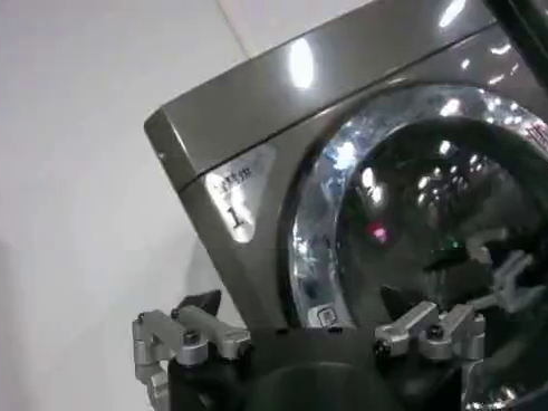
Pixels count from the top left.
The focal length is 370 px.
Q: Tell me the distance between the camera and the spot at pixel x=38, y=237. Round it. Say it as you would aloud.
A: one hundred thirty centimetres
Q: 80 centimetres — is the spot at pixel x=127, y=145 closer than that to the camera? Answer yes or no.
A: no
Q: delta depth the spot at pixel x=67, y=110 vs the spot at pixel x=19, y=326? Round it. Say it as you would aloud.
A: twenty centimetres
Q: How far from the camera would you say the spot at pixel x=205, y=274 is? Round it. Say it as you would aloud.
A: one hundred thirty-three centimetres
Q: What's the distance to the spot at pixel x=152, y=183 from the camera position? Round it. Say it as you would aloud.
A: one hundred thirty-nine centimetres
